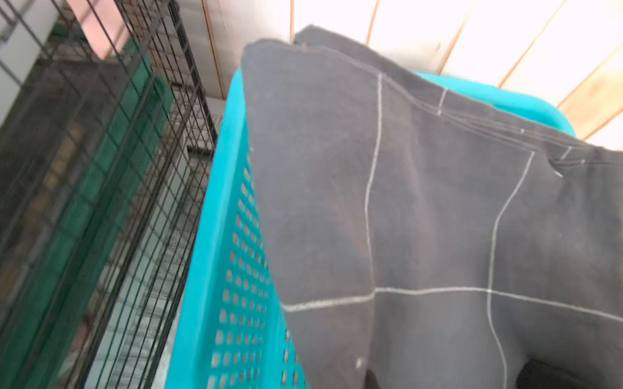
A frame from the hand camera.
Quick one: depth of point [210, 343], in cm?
15.0 cm
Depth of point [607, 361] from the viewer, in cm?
9.6 cm
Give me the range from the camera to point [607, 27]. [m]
0.226 m
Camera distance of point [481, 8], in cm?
23.7 cm
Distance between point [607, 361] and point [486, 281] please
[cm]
5.0 cm
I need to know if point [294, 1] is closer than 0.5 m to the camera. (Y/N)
Y
